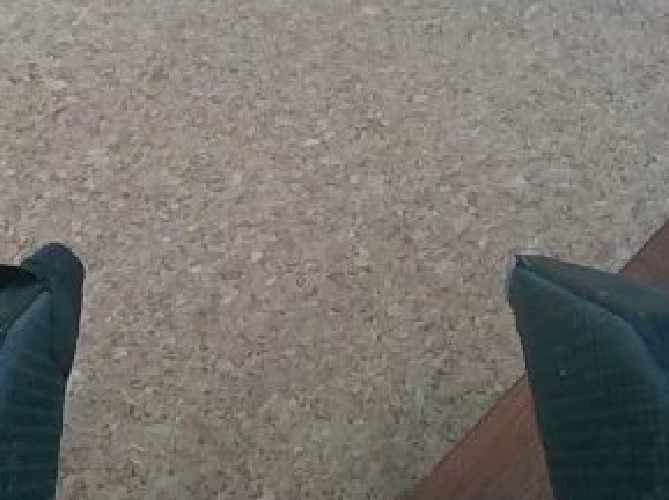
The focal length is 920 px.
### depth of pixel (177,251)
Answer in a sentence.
The camera is 15.8 cm from pixel (177,251).

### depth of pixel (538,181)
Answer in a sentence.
The camera is 17.7 cm from pixel (538,181).

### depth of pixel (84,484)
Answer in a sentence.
The camera is 13.1 cm from pixel (84,484).

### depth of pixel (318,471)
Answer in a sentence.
The camera is 13.7 cm from pixel (318,471).

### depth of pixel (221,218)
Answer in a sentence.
The camera is 16.4 cm from pixel (221,218).

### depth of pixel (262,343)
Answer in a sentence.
The camera is 14.9 cm from pixel (262,343).

